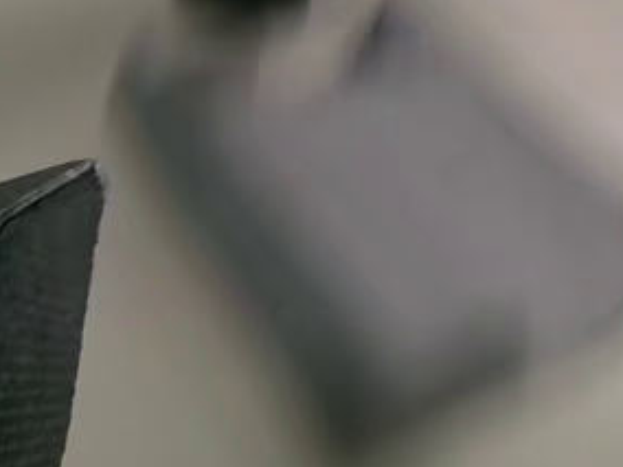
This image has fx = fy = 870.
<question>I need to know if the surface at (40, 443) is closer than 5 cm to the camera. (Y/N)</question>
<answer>N</answer>
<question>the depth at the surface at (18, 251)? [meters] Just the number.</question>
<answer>0.077</answer>
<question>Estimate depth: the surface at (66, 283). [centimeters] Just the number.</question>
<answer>9.0</answer>
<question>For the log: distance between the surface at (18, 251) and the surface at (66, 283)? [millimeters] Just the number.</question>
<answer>13</answer>
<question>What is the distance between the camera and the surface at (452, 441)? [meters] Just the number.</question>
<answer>0.202</answer>
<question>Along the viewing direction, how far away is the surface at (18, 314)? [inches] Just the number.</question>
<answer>3.0</answer>
